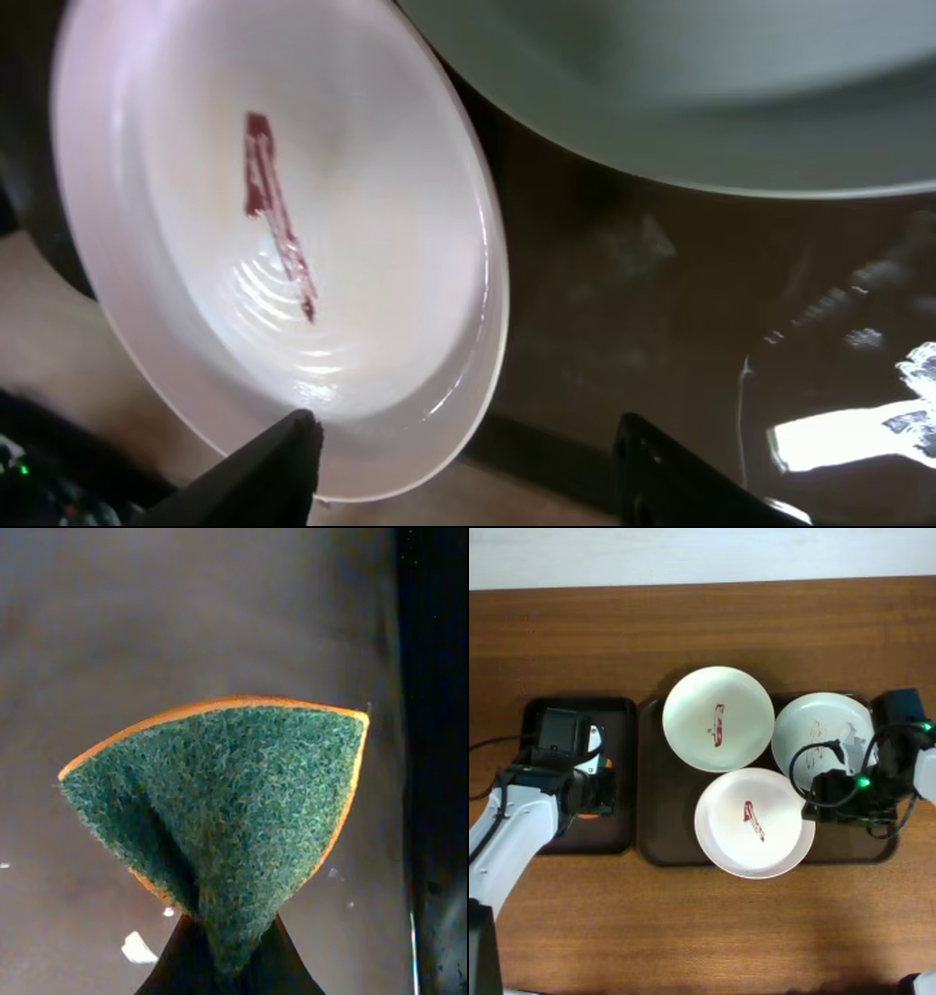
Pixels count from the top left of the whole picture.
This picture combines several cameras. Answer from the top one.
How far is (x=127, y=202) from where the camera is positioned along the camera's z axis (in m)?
0.188

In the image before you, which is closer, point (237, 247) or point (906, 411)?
point (906, 411)

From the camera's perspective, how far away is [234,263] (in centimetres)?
18.2

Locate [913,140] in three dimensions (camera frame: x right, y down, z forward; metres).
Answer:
(0.083, -0.022, 0.086)

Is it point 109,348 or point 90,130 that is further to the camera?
point 109,348

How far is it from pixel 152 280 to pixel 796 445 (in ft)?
0.780

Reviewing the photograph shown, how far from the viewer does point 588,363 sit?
5.91 inches

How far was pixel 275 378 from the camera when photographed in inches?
7.62

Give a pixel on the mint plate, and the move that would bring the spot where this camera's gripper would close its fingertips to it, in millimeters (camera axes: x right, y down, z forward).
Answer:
(702,89), offset (55, -75, 13)

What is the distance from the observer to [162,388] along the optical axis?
19.6cm

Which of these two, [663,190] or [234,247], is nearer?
[663,190]

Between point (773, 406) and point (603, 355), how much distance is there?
1.85 inches

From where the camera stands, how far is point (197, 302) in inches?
7.86

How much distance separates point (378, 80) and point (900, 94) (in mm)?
115

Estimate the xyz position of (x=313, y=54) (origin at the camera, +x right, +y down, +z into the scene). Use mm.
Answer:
(-43, -59, 134)

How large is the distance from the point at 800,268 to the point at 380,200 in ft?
0.367

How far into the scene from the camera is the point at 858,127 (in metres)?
0.093

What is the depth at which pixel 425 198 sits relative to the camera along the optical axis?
0.135m
